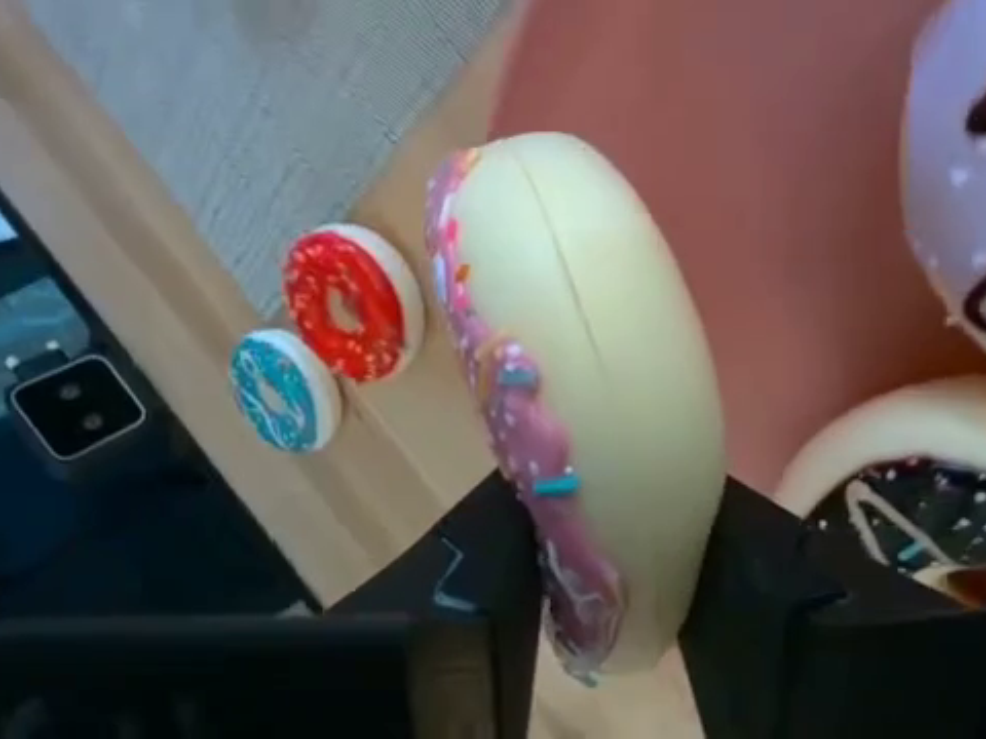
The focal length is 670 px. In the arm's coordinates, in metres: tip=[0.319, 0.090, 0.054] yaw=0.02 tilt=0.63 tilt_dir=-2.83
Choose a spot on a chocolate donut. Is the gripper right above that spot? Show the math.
Chocolate donut: pixel (984, 534)
Going straight down, the gripper lands at: (740, 348)
Error right in the picture: about 0.052 m
Error up in the picture: about -0.002 m
Picture right, in the arm's axes = (cos(yaw), sin(yaw)) = (cos(0.02), sin(0.02)) = (1.000, 0.020)
Picture up, in the arm's axes = (-sin(yaw), cos(yaw)) = (-0.020, 1.000)
Move = error right * picture right + error up * picture up = 0.052 * (1.000, 0.020) + (-0.002) * (-0.020, 1.000) = (0.052, -0.001) m
New position = tip + move = (0.319, 0.090) + (0.052, -0.001) = (0.371, 0.089) m
Length of the move = sqrt(0.052^2 + (-0.001)^2) = 0.052 m
Lined up (within 0.02 m)? 0.052 >= 0.02, so no
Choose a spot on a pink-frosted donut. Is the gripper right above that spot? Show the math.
Pink-frosted donut: pixel (584, 432)
Going straight down, the gripper lands at: (740, 348)
Error right in the picture: about 0.010 m (measured parallel to the ground, though from here the point appears left of the landing spot)
Error up in the picture: about 0.028 m (measured parallel to the ground, though from here the point appears below the landing spot)
Picture right, in the arm's axes = (cos(yaw), sin(yaw)) = (cos(0.02), sin(0.02)) = (1.000, 0.020)
Picture up, in the arm's axes = (-sin(yaw), cos(yaw)) = (-0.020, 1.000)
Move = error right * picture right + error up * picture up = 0.010 * (1.000, 0.020) + 0.028 * (-0.020, 1.000) = (0.009, 0.028) m
New position = tip + move = (0.319, 0.090) + (0.009, 0.028) = (0.328, 0.118) m
Length of the move = sqrt(0.009^2 + 0.028^2) = 0.029 m
Lined up (within 0.02 m)? 0.029 >= 0.02, so no
